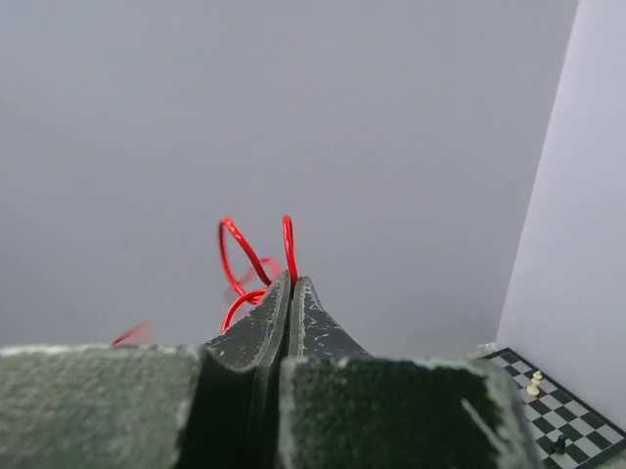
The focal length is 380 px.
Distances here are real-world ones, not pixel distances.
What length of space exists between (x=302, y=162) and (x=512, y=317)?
0.75m

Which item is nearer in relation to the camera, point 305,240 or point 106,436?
point 106,436

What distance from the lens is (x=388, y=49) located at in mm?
645

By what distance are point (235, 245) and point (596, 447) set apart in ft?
2.71

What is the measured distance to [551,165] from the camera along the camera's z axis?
859mm

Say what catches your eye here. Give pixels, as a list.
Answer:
- red cable (288, 244)

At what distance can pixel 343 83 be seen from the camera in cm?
63.8

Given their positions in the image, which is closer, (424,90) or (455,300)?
(424,90)

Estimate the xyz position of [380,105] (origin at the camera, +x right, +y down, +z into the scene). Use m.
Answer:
(0.121, -0.234, 0.678)

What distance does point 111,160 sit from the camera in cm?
55.1

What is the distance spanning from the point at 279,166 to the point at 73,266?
35.9 cm

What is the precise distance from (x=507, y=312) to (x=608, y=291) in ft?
0.91

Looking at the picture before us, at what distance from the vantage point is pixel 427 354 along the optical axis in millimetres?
993

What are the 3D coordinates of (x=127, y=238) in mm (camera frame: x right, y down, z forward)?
(-290, 3, 601)

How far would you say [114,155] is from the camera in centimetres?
55.0

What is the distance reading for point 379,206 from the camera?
759 millimetres

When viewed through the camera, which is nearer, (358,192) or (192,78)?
(192,78)

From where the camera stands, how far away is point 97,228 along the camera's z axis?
578mm
